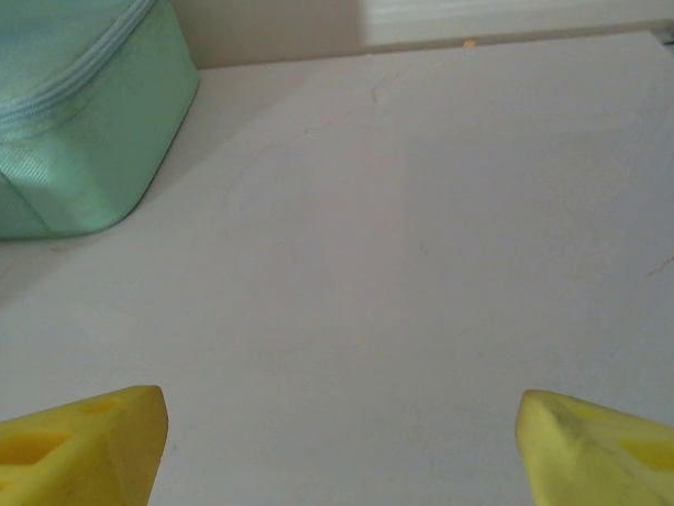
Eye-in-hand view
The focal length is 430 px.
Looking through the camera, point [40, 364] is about 22cm away.
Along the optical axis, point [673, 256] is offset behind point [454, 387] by 3cm.
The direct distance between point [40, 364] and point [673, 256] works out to 33cm.
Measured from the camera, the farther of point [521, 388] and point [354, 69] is point [354, 69].
